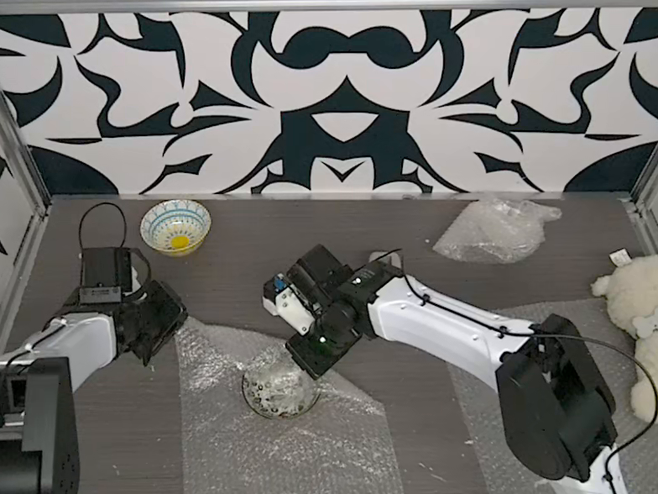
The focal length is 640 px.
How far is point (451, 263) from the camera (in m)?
1.116
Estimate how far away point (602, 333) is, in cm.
103.5
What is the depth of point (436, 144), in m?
1.186
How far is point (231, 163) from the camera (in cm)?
121.5
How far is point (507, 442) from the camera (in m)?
0.601
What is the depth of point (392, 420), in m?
0.934
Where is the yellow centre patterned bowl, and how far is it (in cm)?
(177, 227), 116.0 cm
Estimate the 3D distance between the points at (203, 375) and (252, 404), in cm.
11.4
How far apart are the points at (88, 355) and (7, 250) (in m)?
0.630
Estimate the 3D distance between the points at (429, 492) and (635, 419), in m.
0.328
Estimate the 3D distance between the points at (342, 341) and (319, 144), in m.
0.478
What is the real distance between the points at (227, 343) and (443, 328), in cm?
41.7
